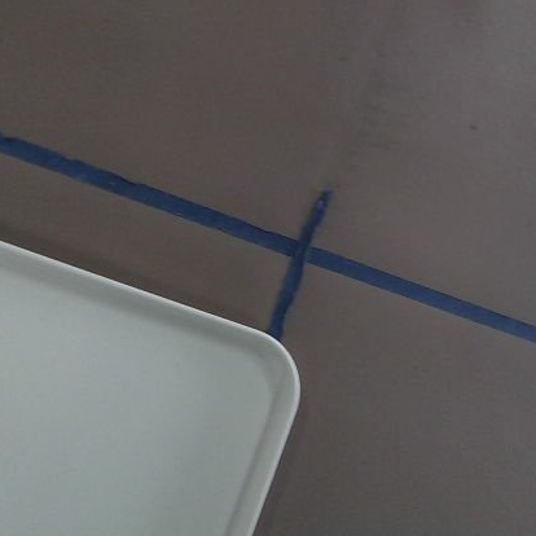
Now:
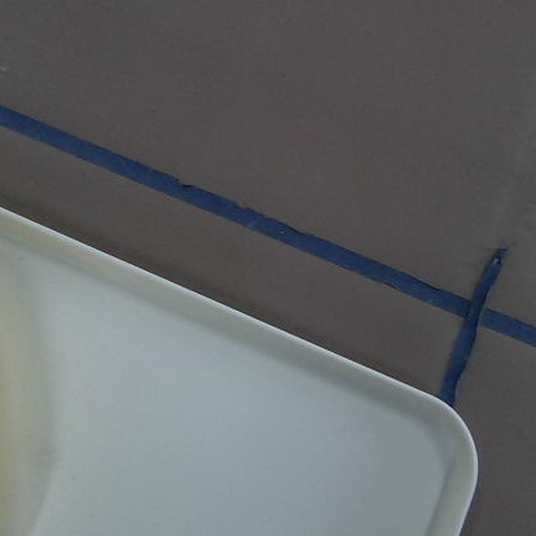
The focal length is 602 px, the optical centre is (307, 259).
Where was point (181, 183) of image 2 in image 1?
[4, 135]
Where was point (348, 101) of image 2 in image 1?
[176, 47]
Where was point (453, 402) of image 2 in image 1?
[280, 332]
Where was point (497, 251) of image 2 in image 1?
[323, 194]
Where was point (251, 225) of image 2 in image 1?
[81, 177]
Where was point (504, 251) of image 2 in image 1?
[329, 193]
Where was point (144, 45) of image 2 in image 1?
out of view
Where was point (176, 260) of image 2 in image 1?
[4, 215]
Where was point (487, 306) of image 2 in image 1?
[313, 244]
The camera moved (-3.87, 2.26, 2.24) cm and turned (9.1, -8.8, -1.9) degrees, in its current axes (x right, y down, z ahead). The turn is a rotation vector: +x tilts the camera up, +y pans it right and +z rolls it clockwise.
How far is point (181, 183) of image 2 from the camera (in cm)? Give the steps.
In image 1: (4, 135)
Lens distortion: small
With the camera's turn undone = (4, 135) rotated by (-9.1, 8.8, 1.9) degrees = (119, 229)
Parallax in x = 119 - 181 = -62 px
Pixels from centre = 119 - 307 = -188 px
Depth = (focal length * move right - pixels from centre * move ahead) / parallax = (602 * (-3.87) - (-188) * 2.24) / (-62) = (-2329.74 - (-421.12)) / (-62) = -1908.62 / (-62) = 30.8 cm
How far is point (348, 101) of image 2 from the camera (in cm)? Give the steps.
In image 1: (176, 47)
Lens distortion: small
With the camera's turn undone = (176, 47) rotated by (-9.1, 8.8, 1.9) degrees = (279, 150)
Parallax in x = 279 - 348 = -69 px
Pixels from centre = 279 - 307 = -28 px
Depth = (focal length * move right - pixels from centre * move ahead) / parallax = (602 * (-3.87) - (-28) * 2.24) / (-69) = (-2329.74 - (-62.72)) / (-69) = -2267.02 / (-69) = 32.9 cm
